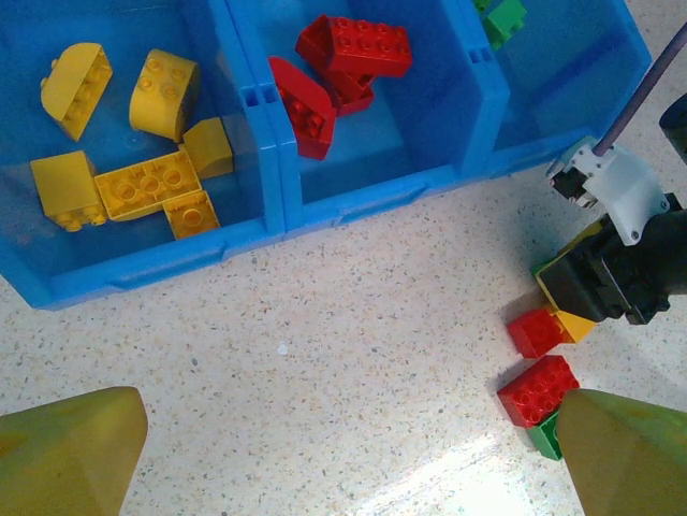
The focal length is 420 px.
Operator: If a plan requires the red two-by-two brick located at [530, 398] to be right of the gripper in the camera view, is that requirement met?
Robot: yes
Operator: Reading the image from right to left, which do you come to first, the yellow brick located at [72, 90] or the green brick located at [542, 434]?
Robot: the green brick
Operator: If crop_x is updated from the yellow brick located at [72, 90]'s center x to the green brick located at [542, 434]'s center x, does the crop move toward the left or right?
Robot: right
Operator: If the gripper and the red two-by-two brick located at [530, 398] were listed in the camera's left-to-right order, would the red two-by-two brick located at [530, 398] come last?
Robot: yes
